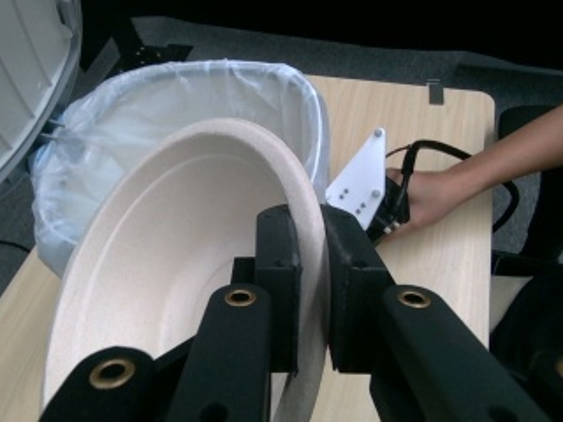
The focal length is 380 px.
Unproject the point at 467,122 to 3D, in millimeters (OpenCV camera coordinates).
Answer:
(275, -132, 573)

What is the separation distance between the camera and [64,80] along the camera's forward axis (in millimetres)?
300

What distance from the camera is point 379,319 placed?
0.07 m

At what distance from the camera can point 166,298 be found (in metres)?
0.19

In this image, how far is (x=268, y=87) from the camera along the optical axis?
12.76 inches

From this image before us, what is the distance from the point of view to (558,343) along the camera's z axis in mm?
430

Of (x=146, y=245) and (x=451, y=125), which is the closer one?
(x=146, y=245)

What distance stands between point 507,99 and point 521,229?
0.56 meters

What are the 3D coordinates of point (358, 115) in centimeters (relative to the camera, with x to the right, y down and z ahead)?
(12.0, -15.0, 60.4)

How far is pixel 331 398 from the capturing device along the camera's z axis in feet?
1.31

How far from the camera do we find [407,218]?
402 mm

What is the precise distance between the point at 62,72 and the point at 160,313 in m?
0.23

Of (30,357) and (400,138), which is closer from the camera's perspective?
(30,357)

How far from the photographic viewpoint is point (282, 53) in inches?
67.55

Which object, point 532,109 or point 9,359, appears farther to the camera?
point 532,109

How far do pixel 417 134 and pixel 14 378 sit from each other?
24.44 inches

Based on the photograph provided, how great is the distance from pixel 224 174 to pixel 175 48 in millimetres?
1898
